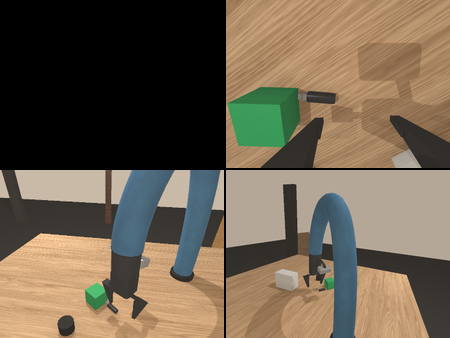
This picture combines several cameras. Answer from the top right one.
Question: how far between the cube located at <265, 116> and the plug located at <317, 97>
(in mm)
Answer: 59

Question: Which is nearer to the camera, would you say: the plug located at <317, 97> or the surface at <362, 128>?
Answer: plug located at <317, 97>

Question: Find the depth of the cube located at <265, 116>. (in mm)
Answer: 115

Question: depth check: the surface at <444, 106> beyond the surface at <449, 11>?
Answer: yes

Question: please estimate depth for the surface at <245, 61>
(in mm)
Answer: 150

